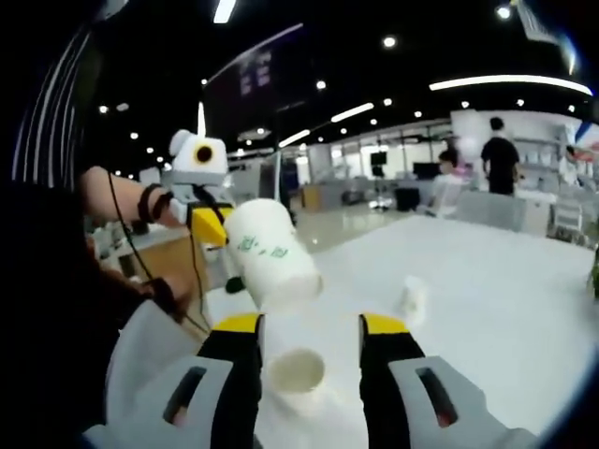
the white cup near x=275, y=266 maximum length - 9.8 centimetres
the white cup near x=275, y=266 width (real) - 5.4 centimetres
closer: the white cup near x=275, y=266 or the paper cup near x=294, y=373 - The white cup
